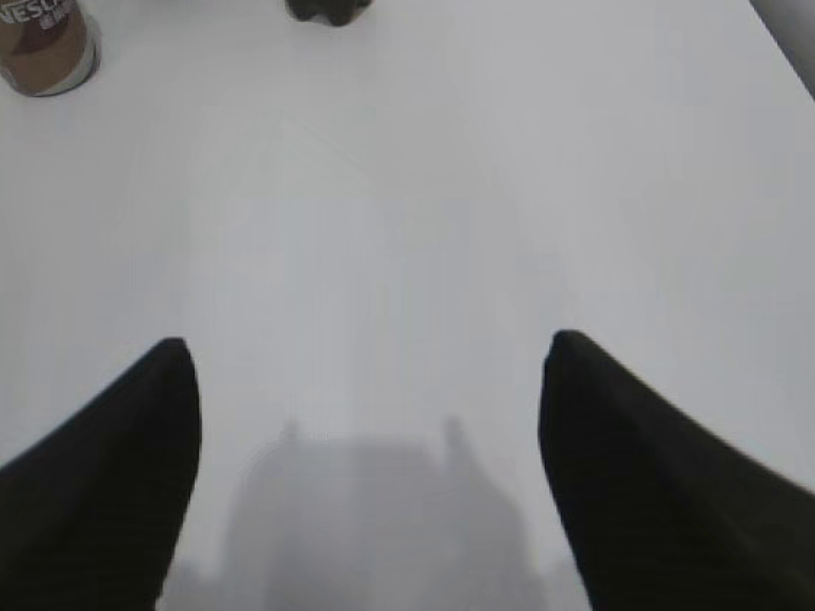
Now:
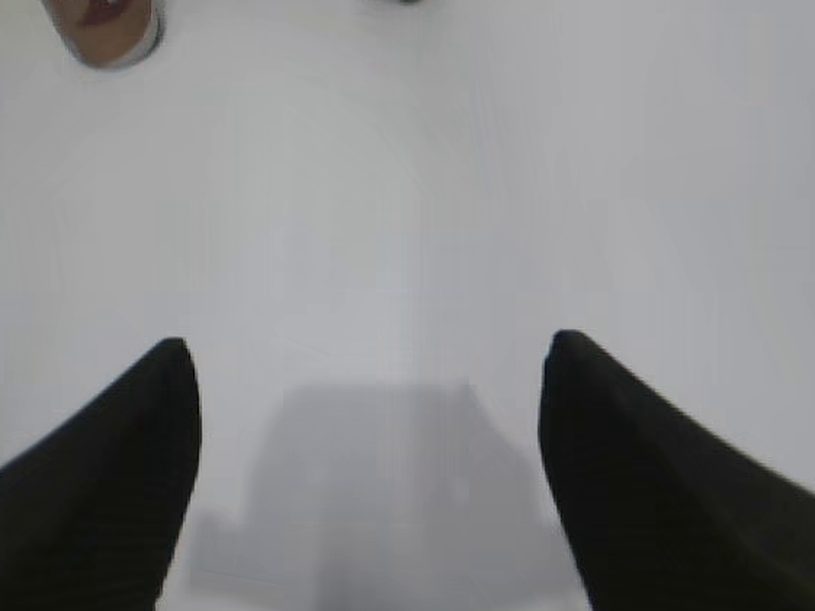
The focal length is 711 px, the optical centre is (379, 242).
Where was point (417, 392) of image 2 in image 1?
[357, 384]
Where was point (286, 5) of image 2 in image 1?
[221, 32]
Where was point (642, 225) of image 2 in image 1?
[564, 217]
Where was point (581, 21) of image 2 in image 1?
[500, 38]
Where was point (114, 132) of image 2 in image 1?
[50, 156]
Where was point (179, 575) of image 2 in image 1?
hidden
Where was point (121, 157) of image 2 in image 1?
[58, 179]
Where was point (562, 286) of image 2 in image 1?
[492, 277]
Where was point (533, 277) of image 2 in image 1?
[465, 270]
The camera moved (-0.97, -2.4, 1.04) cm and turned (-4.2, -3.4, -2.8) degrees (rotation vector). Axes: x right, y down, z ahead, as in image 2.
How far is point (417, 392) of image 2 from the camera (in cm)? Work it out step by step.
In image 1: (357, 384)
Lens distortion: small
With the camera's turn undone = (357, 384) rotated by (4.2, 3.4, 2.8) degrees = (394, 330)
Disparity in y = 330 - 392 = -62 px
Pixels from centre = 330 - 242 = 88 px
Depth = (focal length * move down - pixels from centre * move ahead) / disparity = (711 * (-2.4) - 88 * 1.04) / (-62) = (-1706.4 - 91.52) / (-62) = -1797.92 / (-62) = 29.0 cm
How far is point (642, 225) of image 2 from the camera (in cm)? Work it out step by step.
In image 1: (564, 217)
Lens distortion: small
With the camera's turn undone = (564, 217) rotated by (4.2, 3.4, 2.8) degrees = (613, 174)
Disparity in y = 174 - 225 = -51 px
Pixels from centre = 174 - 242 = -68 px
Depth = (focal length * move down - pixels from centre * move ahead) / disparity = (711 * (-2.4) - (-68) * 1.04) / (-51) = (-1706.4 - (-70.72)) / (-51) = -1635.68 / (-51) = 32.1 cm
